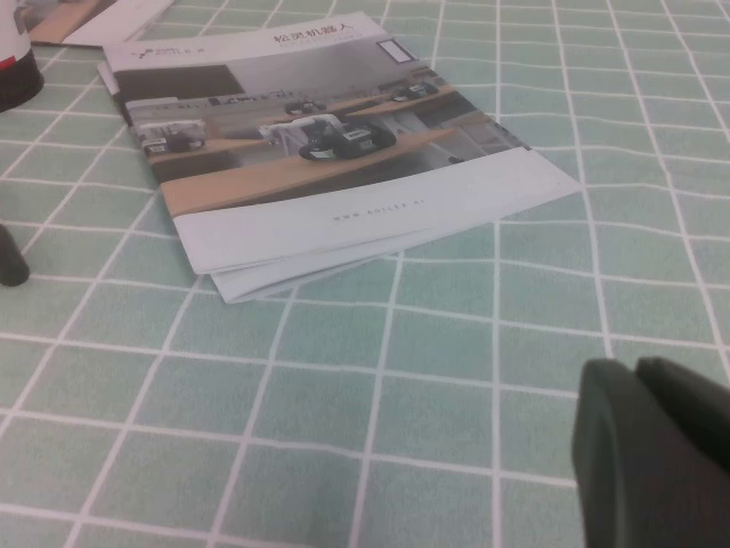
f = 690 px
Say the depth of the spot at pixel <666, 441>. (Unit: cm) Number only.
9
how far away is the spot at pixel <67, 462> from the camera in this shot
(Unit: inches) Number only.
10
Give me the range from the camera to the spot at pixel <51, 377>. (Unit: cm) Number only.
29
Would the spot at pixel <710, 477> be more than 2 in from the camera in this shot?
yes
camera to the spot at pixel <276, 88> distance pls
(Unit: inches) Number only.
19
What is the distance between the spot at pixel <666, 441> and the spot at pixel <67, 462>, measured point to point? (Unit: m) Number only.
0.23
